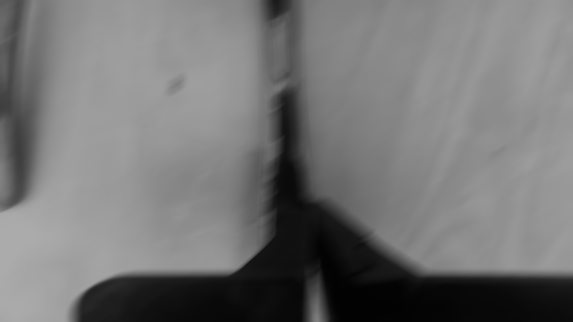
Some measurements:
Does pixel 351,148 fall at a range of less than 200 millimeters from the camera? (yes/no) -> yes
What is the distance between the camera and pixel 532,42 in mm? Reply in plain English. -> About 102 millimeters from the camera.
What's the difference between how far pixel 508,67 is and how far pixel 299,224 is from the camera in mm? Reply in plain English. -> Estimated 22 millimeters.
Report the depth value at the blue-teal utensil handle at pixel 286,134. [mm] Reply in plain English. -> I'd say 99 millimeters.
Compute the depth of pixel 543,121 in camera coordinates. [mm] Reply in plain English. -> I'd say 107 millimeters.
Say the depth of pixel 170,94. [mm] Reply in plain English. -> Its depth is about 99 millimeters.
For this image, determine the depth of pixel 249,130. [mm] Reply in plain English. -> Depth: 102 millimeters.
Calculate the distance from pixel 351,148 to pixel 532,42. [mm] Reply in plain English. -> Around 75 millimeters, point to point.
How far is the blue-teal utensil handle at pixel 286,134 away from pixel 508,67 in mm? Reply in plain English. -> Approximately 84 millimeters.
